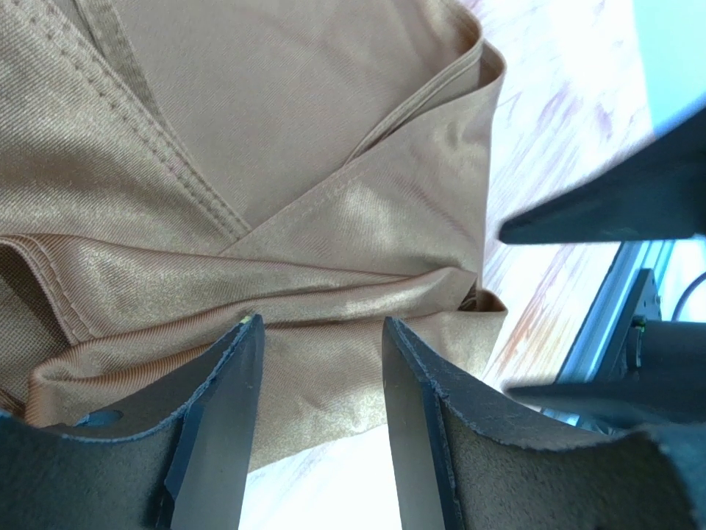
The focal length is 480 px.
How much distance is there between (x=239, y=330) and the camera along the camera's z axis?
128 mm

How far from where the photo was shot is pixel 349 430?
0.612ft

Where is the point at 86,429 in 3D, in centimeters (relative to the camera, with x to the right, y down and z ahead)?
(-3.8, 2.3, 6.5)

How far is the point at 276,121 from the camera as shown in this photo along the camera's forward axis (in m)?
0.17

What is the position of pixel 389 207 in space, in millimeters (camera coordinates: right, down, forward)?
(15, -25, 210)

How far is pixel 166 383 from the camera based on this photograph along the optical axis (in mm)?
90

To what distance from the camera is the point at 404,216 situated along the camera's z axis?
21.7 cm

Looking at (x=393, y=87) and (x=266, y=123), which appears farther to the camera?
(x=393, y=87)

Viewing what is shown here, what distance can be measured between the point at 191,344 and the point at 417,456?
8.0 cm

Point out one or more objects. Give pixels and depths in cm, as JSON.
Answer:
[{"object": "stitched hem", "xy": [133, 133], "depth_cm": 12.8}]

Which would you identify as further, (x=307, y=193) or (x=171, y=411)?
(x=307, y=193)

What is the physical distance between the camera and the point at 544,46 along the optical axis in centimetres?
34.6

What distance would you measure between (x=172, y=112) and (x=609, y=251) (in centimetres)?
41.4

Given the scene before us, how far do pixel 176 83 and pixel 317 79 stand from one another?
61mm

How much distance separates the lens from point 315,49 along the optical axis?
185 millimetres

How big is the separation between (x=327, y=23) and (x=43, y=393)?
0.16m

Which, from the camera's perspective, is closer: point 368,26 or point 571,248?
point 368,26

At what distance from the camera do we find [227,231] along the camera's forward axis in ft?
0.51
